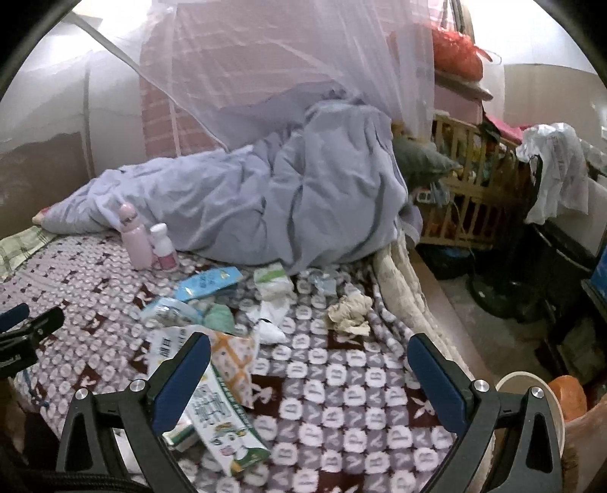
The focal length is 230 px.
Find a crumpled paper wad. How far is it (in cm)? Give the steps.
Position in the image: (349, 313)
Opposite edges: (327, 309), (367, 313)
Apparent size = √((367 - 327)² + (313 - 309)²) = 40 px
Actual size ≈ 5.7 cm
Distance = focal length · actual size / apparent size = 230 · 5.7 / 40 = 32.8 cm
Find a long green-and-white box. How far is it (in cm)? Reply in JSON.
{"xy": [218, 421], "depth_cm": 16.2}
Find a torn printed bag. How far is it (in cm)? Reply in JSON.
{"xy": [231, 360], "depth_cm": 22.4}
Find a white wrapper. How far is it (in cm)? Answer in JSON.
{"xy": [270, 319], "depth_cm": 33.4}
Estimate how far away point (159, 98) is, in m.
1.07
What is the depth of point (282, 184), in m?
0.41
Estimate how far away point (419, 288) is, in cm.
32.7
